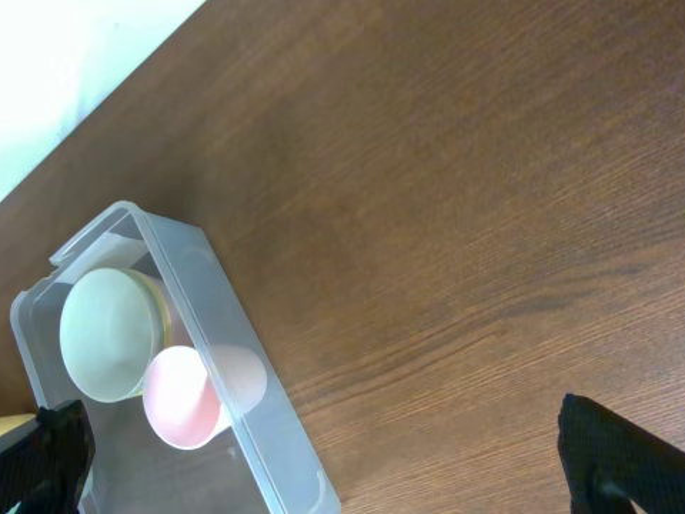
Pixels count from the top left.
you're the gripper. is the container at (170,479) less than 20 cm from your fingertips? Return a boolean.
False
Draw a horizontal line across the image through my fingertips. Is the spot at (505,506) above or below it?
Below
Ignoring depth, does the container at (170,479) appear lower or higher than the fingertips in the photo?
Lower
